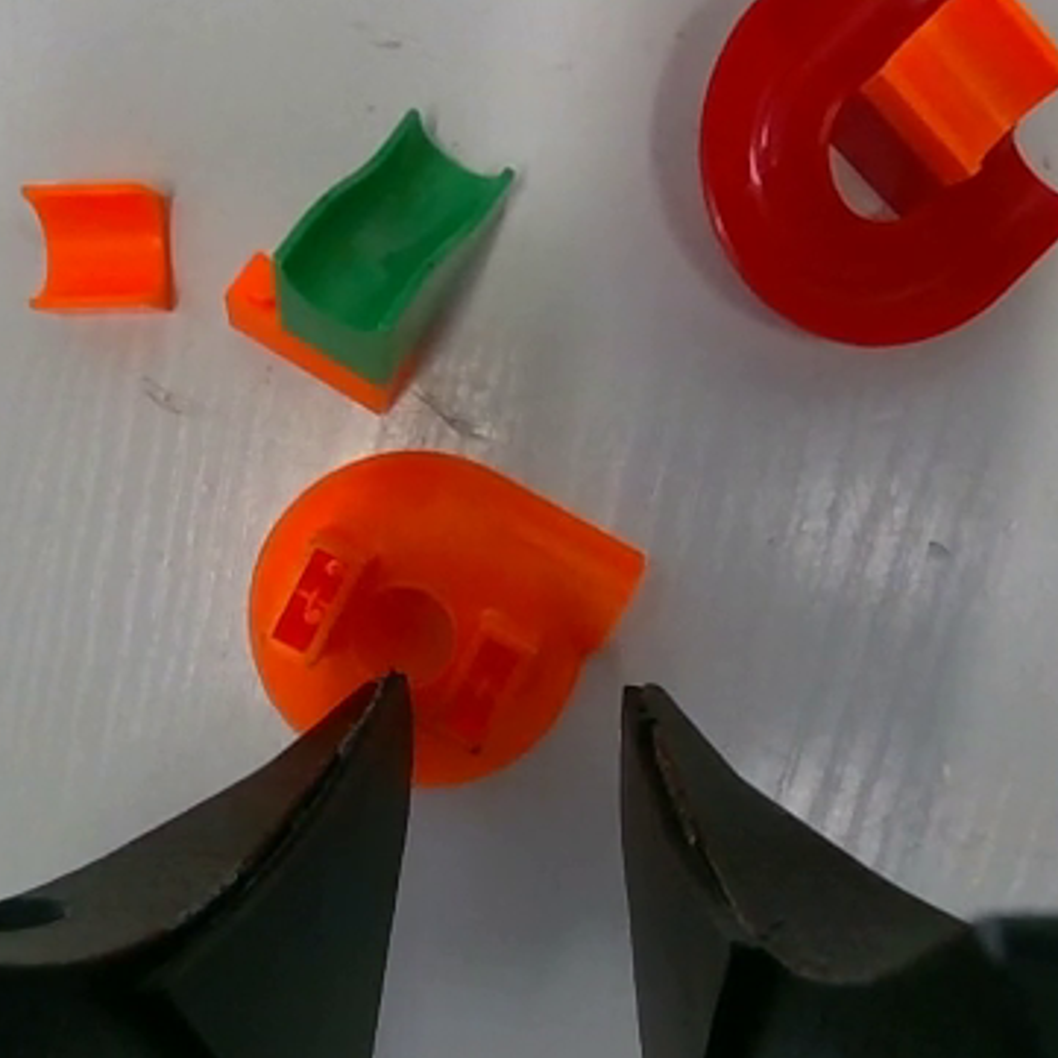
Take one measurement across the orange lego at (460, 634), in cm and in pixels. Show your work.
Physical span ≈ 4.6 cm
Endpoints: (272, 529), (566, 694)
Span in pixels = √((566 - 272)² + (694 - 529)²) = 337 px
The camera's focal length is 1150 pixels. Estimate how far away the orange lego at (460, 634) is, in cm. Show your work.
Depth = focal length · physical span / span in pixels = 1150 · 4.6 / 337 = 15.7 cm
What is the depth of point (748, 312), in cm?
15.6
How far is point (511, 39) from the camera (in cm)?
15.2
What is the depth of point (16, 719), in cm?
16.4
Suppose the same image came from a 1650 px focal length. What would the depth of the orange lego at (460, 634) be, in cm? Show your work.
Depth = focal length · physical span / span in pixels = 1650 · 4.6 / 337 = 22.5 cm
